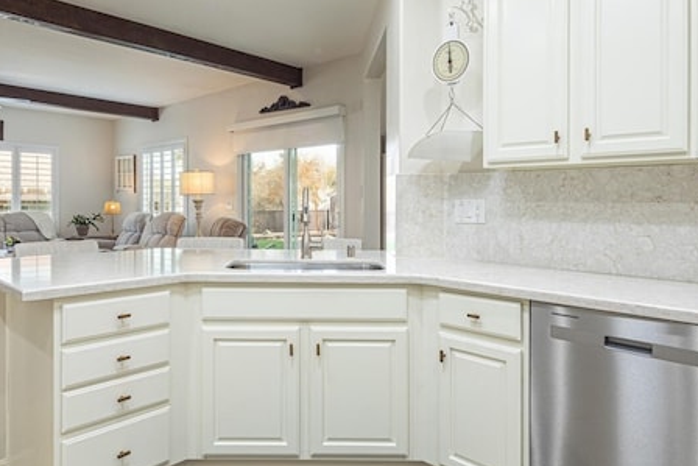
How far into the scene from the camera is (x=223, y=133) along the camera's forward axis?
796 centimetres

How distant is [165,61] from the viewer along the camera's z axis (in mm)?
6450

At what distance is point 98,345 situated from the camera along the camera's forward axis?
1.97 m

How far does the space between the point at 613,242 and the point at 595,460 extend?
0.93 meters

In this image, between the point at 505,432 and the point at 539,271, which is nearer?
the point at 505,432

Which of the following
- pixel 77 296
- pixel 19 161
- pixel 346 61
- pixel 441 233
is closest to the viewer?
pixel 77 296

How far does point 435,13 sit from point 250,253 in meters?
1.61

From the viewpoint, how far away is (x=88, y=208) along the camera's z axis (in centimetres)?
1030

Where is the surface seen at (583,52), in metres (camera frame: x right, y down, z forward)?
(0.84, -0.65, 2.15)

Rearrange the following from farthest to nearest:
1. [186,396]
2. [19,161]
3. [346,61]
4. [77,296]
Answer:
1. [19,161]
2. [346,61]
3. [186,396]
4. [77,296]

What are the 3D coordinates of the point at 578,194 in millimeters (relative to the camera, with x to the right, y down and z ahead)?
(964, -160, 2475)

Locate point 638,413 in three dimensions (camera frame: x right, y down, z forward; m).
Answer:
(0.83, 0.52, 1.66)

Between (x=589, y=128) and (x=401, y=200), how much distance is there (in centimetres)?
110

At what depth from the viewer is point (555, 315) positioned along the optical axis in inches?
73.9

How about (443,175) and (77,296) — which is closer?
(77,296)

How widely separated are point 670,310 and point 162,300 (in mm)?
1718

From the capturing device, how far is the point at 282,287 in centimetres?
232

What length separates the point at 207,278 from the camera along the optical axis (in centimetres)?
228

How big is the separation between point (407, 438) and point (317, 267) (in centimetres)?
92

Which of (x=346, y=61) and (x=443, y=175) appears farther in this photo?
(x=346, y=61)

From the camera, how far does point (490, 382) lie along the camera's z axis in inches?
82.0

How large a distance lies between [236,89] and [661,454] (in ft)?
23.4

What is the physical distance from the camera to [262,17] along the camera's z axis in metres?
5.03
